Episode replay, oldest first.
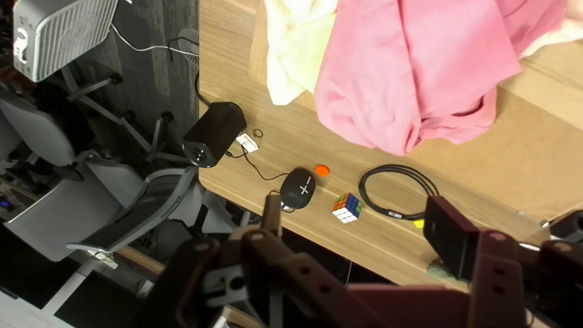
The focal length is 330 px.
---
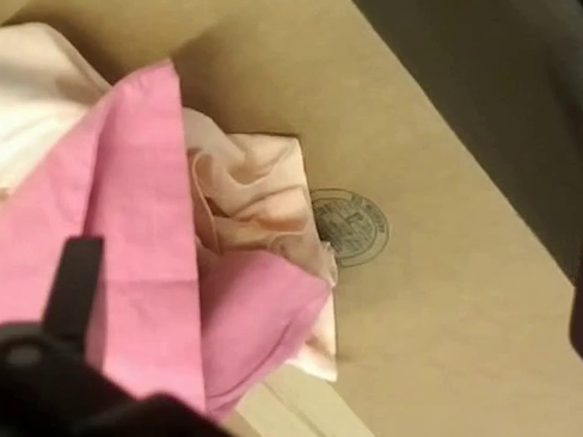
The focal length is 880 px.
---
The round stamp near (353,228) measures 0.033 m across.
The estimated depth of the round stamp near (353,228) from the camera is 0.427 m.
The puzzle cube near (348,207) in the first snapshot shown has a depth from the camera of 0.986 m.
